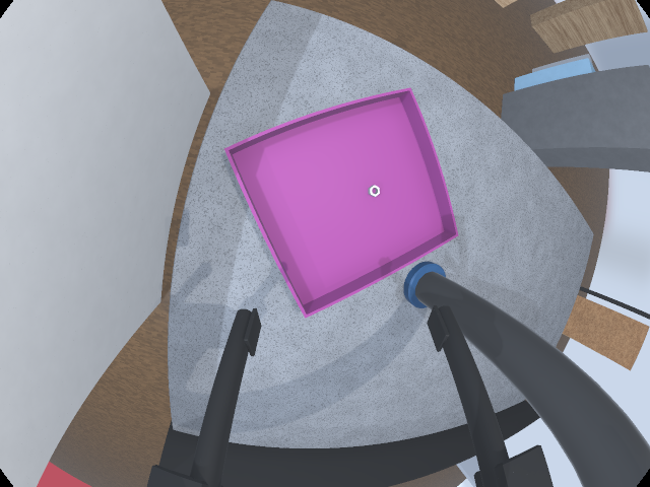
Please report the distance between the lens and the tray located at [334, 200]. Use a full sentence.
The camera is separated from the tray located at [334, 200] by 14.6 inches.

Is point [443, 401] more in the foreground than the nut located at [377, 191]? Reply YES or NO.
NO

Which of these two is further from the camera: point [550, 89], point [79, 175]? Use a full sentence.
Between point [550, 89] and point [79, 175], the object deeper in the scene is point [550, 89].

